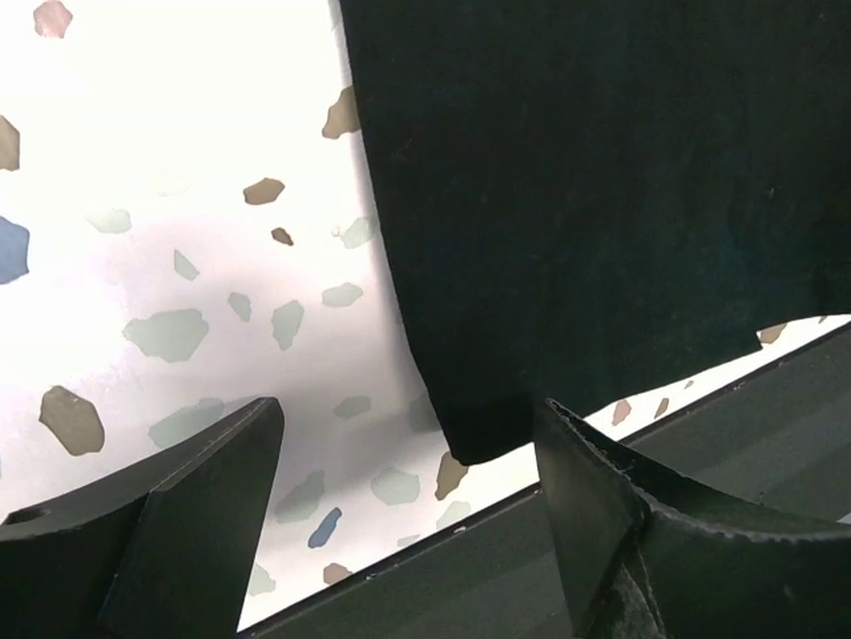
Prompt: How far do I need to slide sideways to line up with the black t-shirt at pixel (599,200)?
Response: From here, 6.1 centimeters to the right.

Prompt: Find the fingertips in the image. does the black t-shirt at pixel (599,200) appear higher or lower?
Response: In the image, the black t-shirt at pixel (599,200) appears higher than the fingertips.

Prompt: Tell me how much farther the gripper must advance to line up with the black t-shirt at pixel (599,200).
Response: About 5.8 centimeters, forward only.

